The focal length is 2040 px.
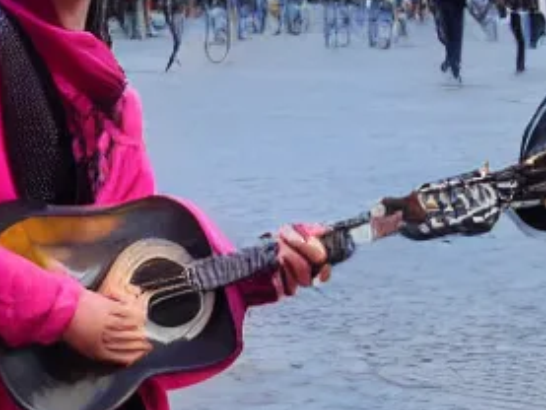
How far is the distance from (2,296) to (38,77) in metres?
0.36

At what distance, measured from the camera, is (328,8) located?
3620 centimetres

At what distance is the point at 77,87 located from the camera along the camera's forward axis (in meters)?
2.98

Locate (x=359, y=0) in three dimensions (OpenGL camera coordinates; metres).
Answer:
(1.68, 3.97, -39.49)

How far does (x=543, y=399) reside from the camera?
673 cm

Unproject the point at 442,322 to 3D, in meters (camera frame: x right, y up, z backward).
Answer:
(0.69, -0.48, -8.24)

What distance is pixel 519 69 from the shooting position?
25.8 metres

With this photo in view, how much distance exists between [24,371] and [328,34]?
31967 millimetres

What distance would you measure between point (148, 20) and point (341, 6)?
370 centimetres

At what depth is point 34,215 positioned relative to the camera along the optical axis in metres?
2.86

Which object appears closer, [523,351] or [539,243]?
[523,351]

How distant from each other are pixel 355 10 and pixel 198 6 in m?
11.7

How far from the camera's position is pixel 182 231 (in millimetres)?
3013

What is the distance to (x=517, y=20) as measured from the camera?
2579 centimetres

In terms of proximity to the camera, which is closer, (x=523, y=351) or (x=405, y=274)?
(x=523, y=351)

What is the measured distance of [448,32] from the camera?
24116 millimetres

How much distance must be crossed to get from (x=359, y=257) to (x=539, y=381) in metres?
3.18

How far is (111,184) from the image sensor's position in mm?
3048

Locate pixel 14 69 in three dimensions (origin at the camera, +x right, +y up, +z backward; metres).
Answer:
(-0.36, 0.19, -2.88)

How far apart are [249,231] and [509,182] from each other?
7.81 meters
